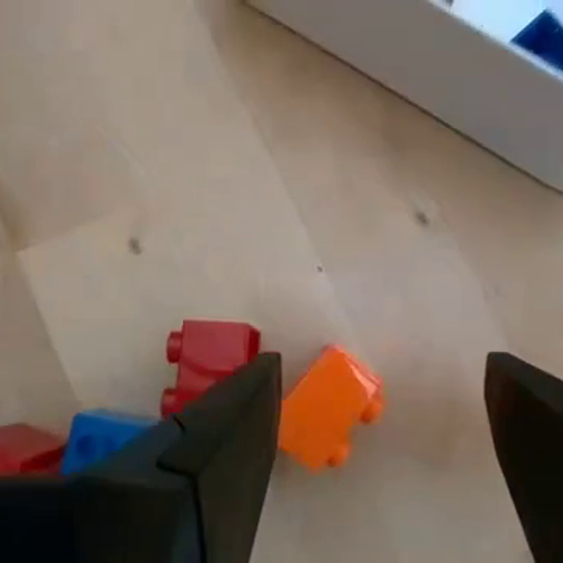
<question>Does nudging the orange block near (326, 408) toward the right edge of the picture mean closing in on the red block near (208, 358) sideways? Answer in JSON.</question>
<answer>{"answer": "no"}</answer>
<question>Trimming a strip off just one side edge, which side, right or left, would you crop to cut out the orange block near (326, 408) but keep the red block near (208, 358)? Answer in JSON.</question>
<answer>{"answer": "right"}</answer>
